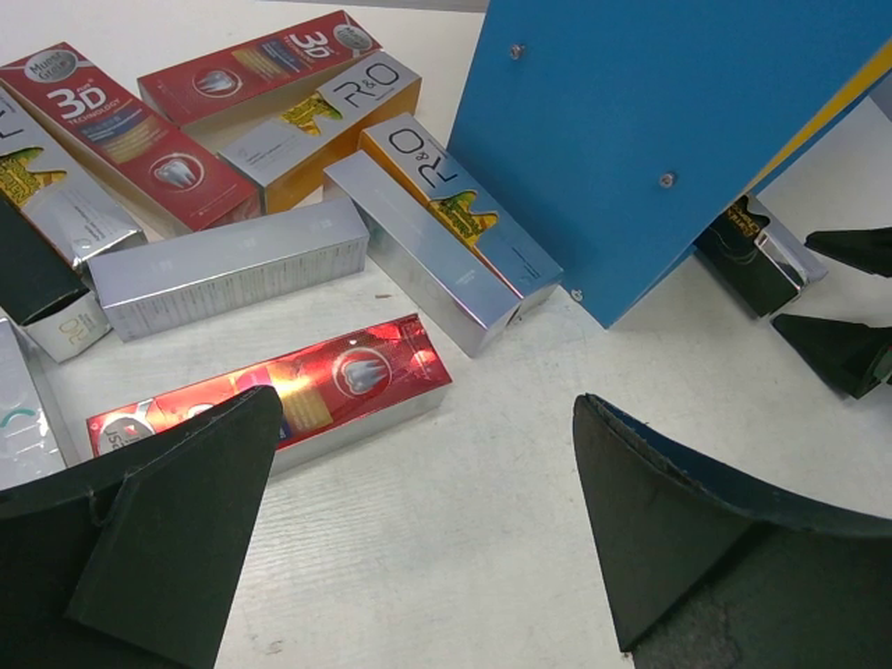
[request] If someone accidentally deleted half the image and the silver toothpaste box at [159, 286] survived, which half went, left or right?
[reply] right
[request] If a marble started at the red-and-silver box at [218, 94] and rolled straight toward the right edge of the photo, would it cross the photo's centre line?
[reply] yes
